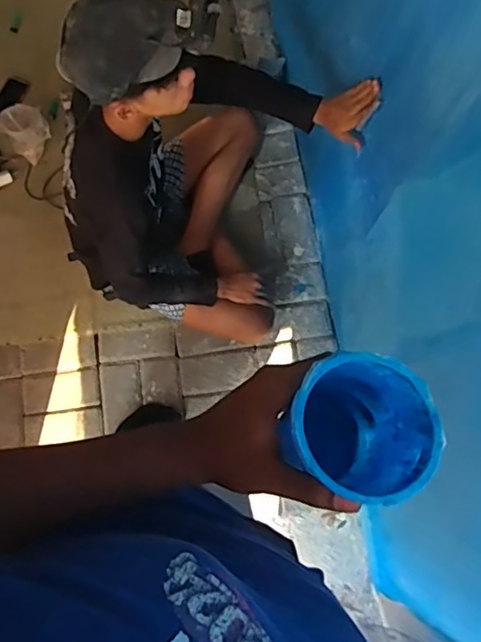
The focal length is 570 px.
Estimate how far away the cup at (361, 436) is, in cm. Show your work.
Opposite edges: (277, 427), (442, 427)
Actual size ≈ 11.7 cm
Size in the image = 442 - 277 = 165 px
Depth = focal length · actual size / size in the image = 570 · 11.7 / 165 = 40.4 cm
